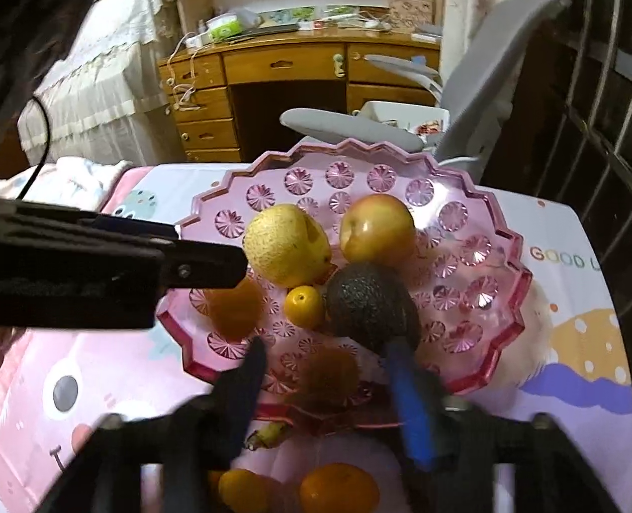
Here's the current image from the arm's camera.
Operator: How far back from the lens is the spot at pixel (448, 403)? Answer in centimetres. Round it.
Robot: 8 centimetres
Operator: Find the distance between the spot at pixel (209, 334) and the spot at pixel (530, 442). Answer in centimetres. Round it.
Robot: 19 centimetres
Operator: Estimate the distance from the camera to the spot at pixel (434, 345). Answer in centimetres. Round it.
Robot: 19 centimetres
